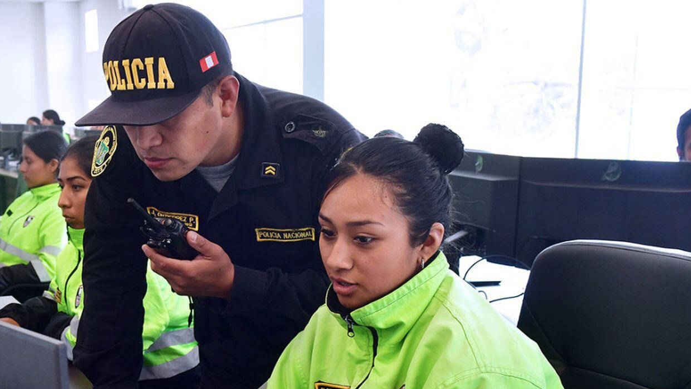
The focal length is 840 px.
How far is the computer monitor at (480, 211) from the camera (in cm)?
269.1
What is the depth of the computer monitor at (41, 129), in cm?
796.9
